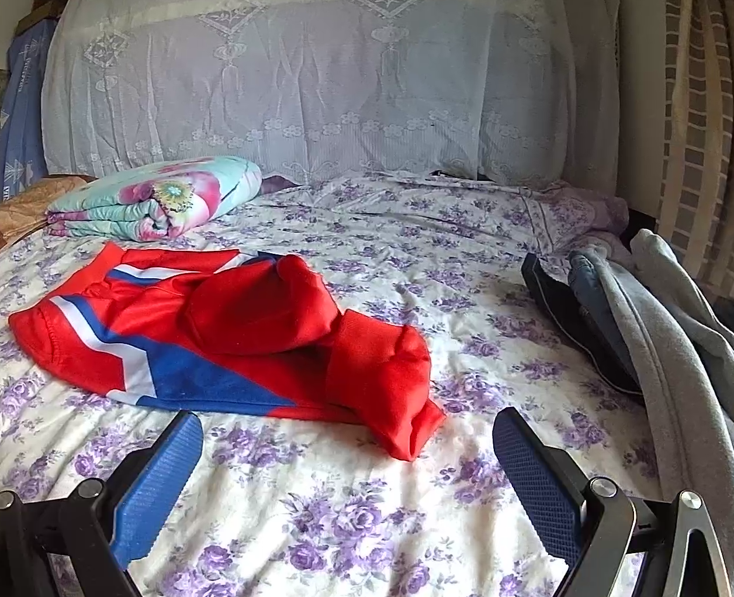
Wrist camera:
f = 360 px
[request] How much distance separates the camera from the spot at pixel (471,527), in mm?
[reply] 174
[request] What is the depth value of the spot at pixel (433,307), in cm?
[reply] 45.5
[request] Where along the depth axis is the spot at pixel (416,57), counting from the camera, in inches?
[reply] 30.0
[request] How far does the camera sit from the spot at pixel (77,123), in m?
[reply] 0.809
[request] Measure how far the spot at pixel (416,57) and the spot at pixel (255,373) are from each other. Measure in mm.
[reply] 855
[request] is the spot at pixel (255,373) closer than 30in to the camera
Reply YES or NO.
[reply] YES
